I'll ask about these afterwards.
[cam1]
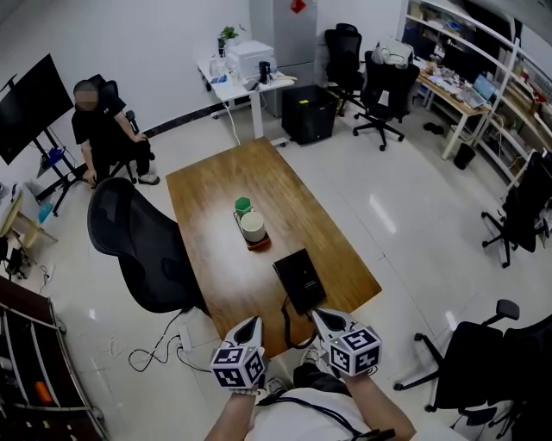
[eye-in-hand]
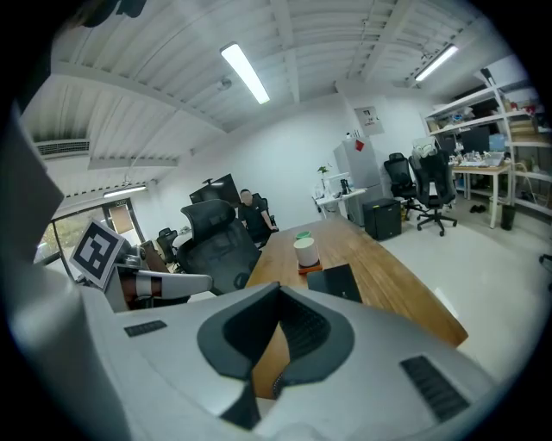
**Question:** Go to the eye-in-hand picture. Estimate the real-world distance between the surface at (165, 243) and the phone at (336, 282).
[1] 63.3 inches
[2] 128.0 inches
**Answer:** 2

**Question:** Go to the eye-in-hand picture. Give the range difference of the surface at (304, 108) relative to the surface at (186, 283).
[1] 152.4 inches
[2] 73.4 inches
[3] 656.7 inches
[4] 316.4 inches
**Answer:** 2

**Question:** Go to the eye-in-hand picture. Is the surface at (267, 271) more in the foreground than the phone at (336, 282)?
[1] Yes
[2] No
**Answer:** 2

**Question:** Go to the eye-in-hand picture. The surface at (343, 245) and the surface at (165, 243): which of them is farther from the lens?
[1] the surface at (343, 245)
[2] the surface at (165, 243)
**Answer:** 2

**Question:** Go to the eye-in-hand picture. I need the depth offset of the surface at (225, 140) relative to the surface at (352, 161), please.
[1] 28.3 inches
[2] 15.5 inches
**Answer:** 1

